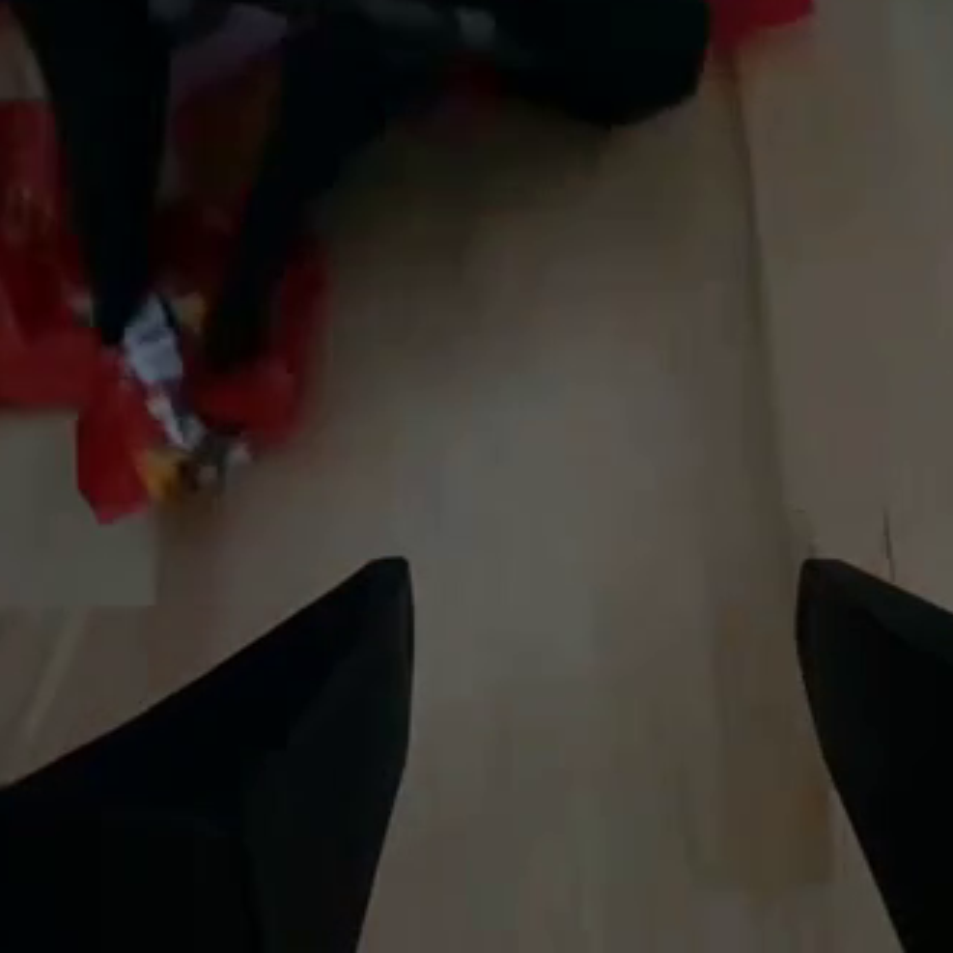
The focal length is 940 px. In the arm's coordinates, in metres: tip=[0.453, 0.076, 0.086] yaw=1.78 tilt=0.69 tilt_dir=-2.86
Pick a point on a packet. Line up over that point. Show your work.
Packet: pixel (172, 433)
Going straight down, the gripper lands at: (603, 669)
Error right in the picture ≈ -0.089 m
Error up in the picture ≈ 0.047 m
Picture right, in the arm's axes = (cos(yaw), sin(yaw)) = (cos(1.78), sin(1.78)) = (-0.208, 0.978)
Picture up, in the arm's axes = (-sin(yaw), cos(yaw)) = (-0.978, -0.208)
Move = error right × picture right + error up × picture up = -0.089 × (-0.208, 0.978) + 0.047 × (-0.978, -0.208) = (-0.027, -0.097) m
Goal = tip + move = (0.453, 0.076) + (-0.027, -0.097) = (0.426, -0.021) m
Length of the move = √((-0.027)² + (-0.097)²) = 0.101 m
Already lined up (within 0.02 m)? 0.101 ≥ 0.02, so no
